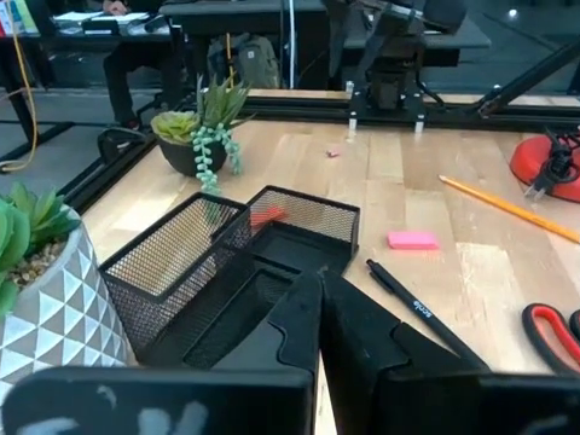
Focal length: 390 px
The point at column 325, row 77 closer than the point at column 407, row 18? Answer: No.
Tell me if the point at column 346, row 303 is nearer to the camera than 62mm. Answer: No.
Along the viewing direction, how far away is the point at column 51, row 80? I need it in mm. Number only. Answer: 3500
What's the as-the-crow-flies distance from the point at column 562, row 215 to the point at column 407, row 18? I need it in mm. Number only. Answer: 274
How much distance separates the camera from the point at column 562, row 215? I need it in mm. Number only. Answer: 444
